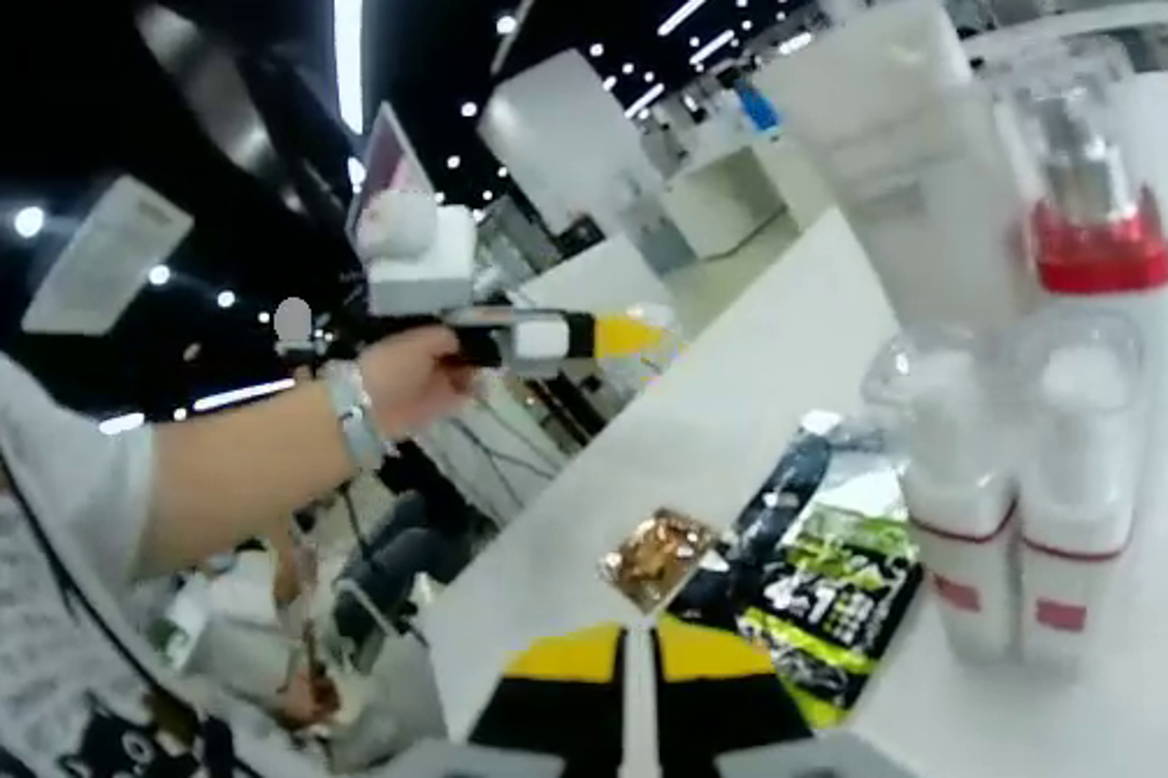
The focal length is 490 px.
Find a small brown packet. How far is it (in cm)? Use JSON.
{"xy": [653, 553], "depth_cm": 29.2}
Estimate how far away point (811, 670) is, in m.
0.169
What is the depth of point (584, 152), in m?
3.726
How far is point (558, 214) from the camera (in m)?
3.958
